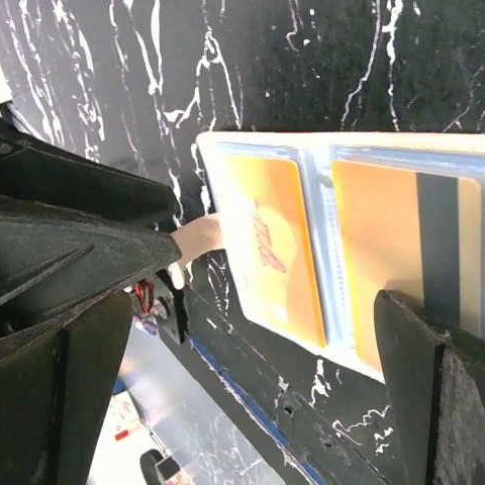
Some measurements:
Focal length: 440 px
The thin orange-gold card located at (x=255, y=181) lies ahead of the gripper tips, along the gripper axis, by 0.052 m.
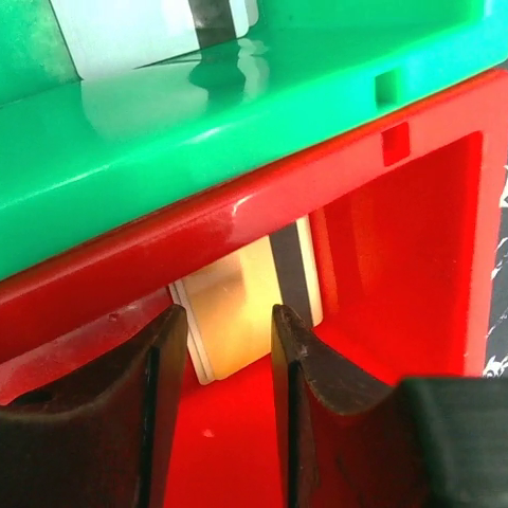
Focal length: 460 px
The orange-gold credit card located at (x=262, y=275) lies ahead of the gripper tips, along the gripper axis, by 0.027 m.
